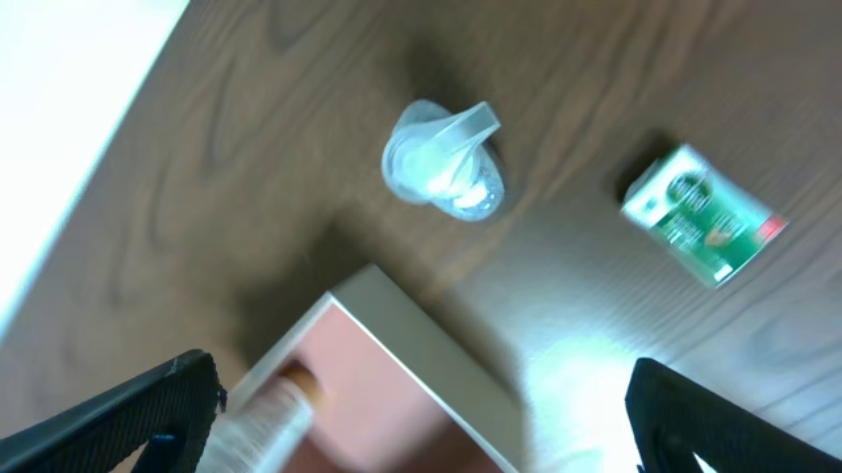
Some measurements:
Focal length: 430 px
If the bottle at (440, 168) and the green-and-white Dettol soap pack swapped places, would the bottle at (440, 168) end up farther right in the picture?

yes

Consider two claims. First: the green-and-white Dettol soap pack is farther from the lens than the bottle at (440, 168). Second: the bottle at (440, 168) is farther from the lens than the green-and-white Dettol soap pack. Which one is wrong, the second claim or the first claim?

the second claim

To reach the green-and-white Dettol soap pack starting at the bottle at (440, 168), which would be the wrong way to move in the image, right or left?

left

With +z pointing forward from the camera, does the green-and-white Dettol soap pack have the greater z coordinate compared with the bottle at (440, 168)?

yes

